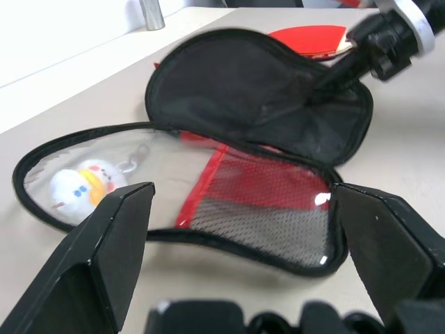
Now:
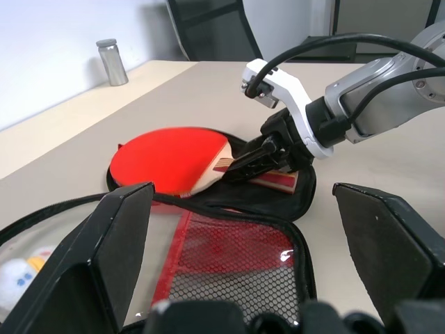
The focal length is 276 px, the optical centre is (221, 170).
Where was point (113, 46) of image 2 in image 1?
out of view
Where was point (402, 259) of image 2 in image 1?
on the gripper
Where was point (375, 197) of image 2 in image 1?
on the gripper
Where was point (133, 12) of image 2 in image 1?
out of view
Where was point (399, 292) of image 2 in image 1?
on the gripper
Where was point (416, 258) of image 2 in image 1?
on the gripper
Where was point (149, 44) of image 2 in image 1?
out of view
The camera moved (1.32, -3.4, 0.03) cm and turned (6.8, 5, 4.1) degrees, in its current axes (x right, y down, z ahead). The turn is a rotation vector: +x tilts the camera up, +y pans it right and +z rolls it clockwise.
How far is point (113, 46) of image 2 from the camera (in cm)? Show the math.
Same point in image 1: out of view, so can't triangulate
Depth by eye ~ 69.3 cm
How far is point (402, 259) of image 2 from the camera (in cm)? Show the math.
Same point in image 1: it moves with the camera, so can't triangulate
Depth by eye ~ 6.6 cm
